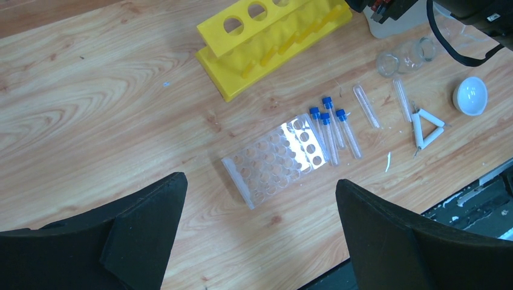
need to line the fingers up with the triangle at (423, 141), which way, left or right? Right
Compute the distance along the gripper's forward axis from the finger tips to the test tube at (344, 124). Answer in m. 0.209m
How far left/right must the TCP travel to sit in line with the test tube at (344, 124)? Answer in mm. 126mm to the right
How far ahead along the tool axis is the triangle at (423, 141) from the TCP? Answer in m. 0.206m
